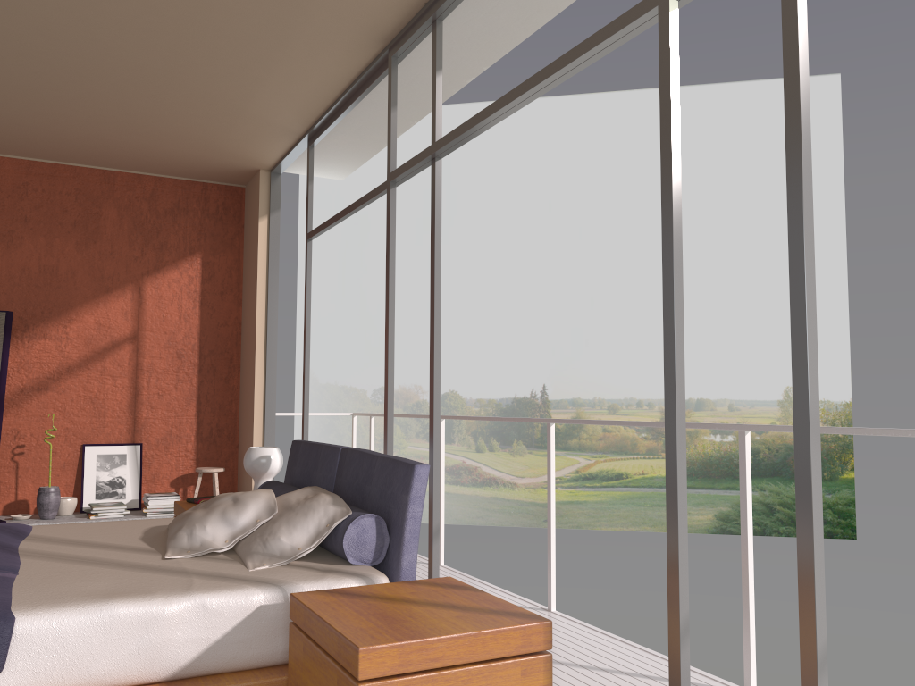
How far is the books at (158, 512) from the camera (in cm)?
641.7
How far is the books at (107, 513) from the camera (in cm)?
626.3
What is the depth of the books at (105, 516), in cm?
624.8
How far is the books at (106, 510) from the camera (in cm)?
625.4
